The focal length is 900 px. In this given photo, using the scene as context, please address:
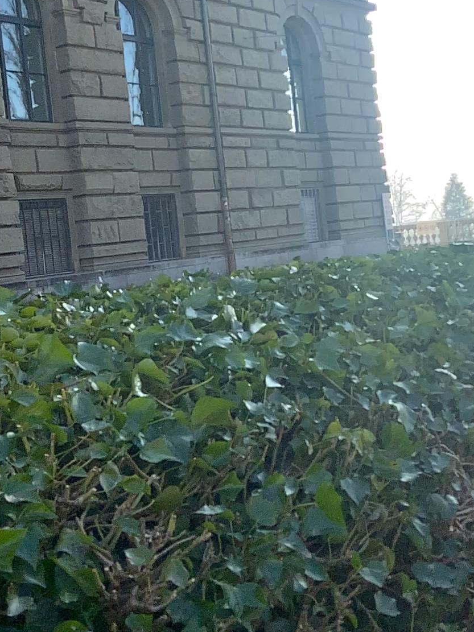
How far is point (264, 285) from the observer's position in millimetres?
2049

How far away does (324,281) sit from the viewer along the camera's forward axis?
2.19 meters

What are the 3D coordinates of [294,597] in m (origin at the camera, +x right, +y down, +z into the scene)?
(0.07, 0.35, 1.15)

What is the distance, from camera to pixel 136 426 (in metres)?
1.16

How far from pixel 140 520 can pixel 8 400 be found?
8.1 inches

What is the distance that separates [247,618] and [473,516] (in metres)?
0.59

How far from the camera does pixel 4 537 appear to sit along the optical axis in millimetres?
918

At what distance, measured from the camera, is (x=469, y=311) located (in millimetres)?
2280

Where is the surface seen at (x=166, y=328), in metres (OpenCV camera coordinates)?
(-0.11, 0.02, 1.48)

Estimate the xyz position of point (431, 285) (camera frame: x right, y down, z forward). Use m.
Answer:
(0.53, -0.08, 2.46)

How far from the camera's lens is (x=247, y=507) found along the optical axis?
1149 mm

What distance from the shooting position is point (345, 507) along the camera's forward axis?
4.53 ft

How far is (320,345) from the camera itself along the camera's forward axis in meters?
1.66

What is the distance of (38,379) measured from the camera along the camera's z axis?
3.80ft
